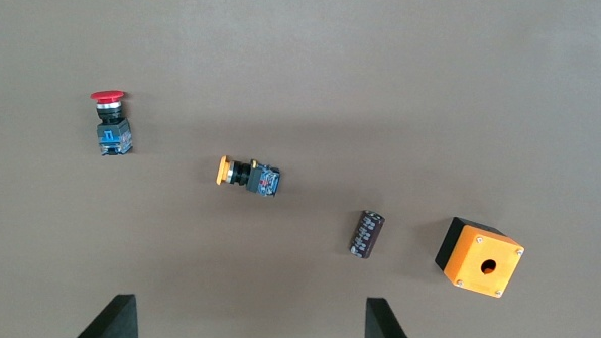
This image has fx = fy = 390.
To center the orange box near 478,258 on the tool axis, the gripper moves 27 centimetres to the right and 10 centimetres down.
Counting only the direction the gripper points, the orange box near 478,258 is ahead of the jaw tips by 33 centimetres.
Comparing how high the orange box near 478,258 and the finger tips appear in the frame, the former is higher.
